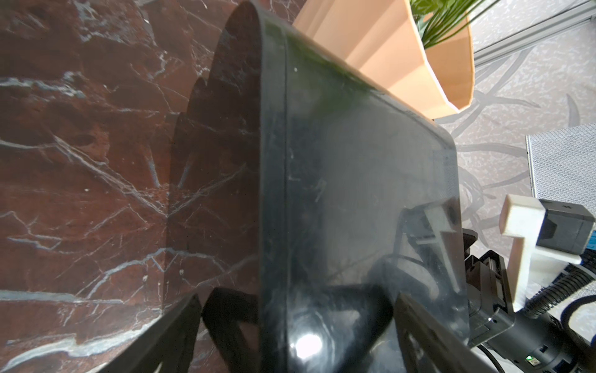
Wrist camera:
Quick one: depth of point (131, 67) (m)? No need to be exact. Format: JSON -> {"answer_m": 0.19}
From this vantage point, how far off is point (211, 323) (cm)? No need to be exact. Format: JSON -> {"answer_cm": 9}
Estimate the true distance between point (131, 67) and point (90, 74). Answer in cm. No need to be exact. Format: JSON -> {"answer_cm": 3}
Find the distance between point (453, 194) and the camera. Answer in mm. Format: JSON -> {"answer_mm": 157}
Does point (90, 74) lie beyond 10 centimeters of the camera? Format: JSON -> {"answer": true}
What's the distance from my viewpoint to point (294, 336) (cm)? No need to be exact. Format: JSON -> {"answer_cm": 7}
